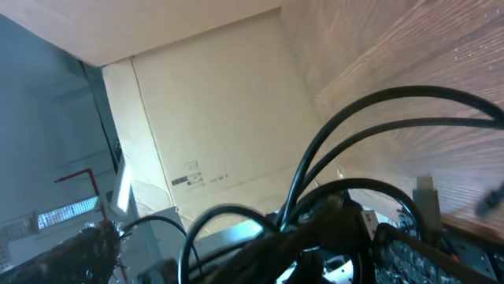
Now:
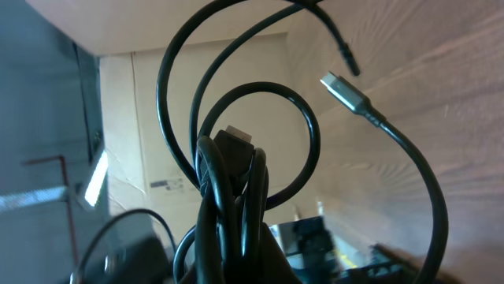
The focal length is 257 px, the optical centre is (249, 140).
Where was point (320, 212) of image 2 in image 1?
hidden
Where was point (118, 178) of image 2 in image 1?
[140, 181]
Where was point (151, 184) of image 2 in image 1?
[172, 182]
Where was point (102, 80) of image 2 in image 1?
[108, 89]
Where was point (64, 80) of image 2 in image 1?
[77, 97]
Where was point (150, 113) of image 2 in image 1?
[159, 113]
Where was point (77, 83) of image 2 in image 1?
[89, 97]
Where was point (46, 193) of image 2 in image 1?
[82, 205]
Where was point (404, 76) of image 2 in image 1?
[405, 26]
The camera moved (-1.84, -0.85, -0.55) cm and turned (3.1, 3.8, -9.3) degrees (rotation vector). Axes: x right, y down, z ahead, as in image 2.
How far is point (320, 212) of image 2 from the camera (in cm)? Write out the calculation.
In image 1: hidden, so can't triangulate
Estimated depth ≈ 103.1 cm
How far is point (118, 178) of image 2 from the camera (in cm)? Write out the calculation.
In image 1: (140, 181)
Lens distortion: small
Corrected for the turn = (140, 181) rotated by (-3.1, -3.8, 9.3) degrees = (112, 176)
Parallax in x = 112 − 118 = -6 px, too small to triangulate
Estimated depth ≈ 103.8 cm
